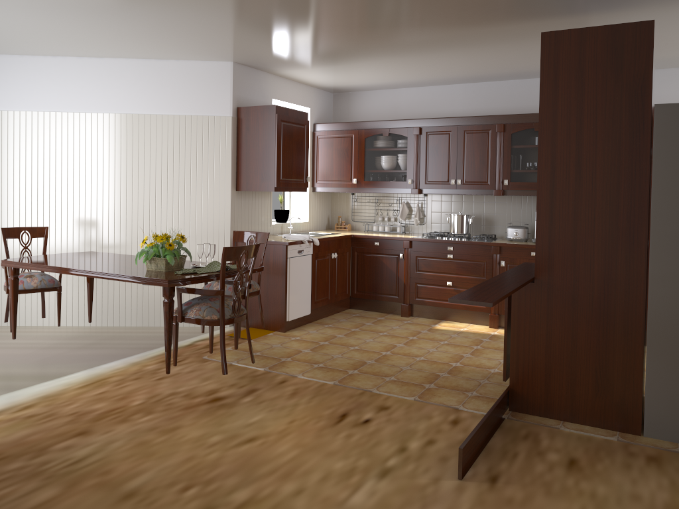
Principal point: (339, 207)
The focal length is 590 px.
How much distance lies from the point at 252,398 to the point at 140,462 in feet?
3.10

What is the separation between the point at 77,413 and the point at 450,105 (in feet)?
15.2

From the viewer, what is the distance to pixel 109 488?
2487 mm

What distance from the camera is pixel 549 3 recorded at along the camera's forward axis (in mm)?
3596

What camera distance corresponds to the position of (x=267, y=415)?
10.9ft

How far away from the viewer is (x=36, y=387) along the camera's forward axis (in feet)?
12.2

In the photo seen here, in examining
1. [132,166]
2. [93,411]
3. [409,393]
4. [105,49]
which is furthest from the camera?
[132,166]

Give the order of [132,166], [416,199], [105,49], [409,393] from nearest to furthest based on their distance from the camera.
[409,393]
[105,49]
[132,166]
[416,199]

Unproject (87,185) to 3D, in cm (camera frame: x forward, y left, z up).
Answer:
(533, 230, 20)

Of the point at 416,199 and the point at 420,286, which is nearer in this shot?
the point at 420,286

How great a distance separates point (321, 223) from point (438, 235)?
1490mm

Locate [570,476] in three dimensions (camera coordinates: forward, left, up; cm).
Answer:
(267, -105, -122)

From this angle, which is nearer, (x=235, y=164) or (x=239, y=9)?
(x=239, y=9)

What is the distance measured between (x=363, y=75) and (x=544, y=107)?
286 centimetres

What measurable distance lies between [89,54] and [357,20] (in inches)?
103

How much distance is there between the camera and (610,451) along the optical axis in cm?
293

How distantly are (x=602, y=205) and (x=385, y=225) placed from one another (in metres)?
3.57

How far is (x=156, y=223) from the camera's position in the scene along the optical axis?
538 cm

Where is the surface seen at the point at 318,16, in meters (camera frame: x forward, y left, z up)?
(3.94, 0.14, 1.29)

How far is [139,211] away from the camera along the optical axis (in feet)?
17.6

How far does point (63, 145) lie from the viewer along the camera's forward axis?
531 cm

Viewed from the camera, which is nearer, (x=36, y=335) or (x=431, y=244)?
(x=36, y=335)

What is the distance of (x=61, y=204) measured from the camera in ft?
17.5
